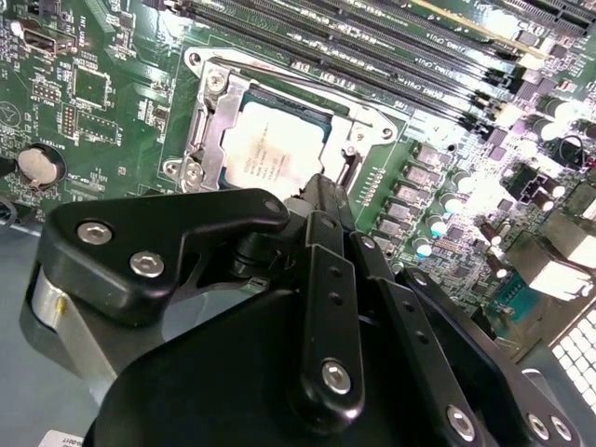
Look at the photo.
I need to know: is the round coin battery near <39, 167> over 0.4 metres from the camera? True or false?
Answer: false
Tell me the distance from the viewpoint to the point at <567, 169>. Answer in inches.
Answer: 7.0 inches
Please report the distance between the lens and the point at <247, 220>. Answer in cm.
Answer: 10.4 centimetres
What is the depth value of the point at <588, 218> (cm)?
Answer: 17.4 centimetres
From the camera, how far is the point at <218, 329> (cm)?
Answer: 7.3 centimetres
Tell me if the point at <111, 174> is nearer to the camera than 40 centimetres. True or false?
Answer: true
